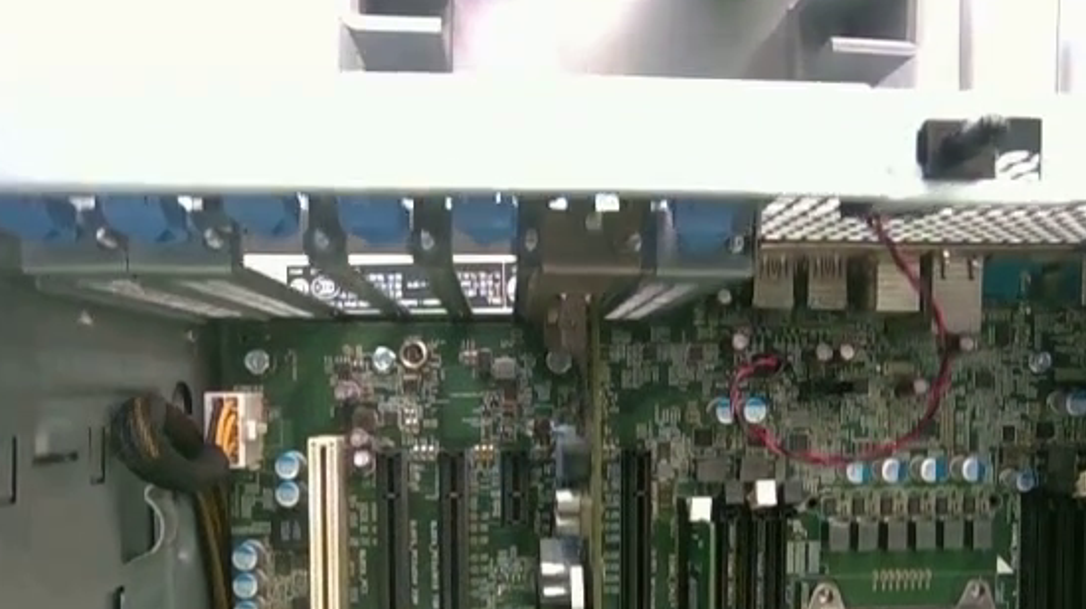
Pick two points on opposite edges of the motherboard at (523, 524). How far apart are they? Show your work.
True span: about 27.7 cm
Opposite edges: (231, 522), (1026, 529)
Span in pixels = sqrt((1026 - 231)^2 + (529 - 522)^2) = 795 px
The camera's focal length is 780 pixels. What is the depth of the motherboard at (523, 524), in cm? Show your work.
Distance = focal length * true span / span in pixels = 780 * 27.7 / 795 = 27.2 cm
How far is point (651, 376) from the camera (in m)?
0.266
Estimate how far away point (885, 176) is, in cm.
11.6
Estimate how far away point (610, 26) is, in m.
0.275
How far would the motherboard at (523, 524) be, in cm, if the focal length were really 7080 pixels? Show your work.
Distance = focal length * true span / span in pixels = 7080 * 27.7 / 795 = 246.7 cm
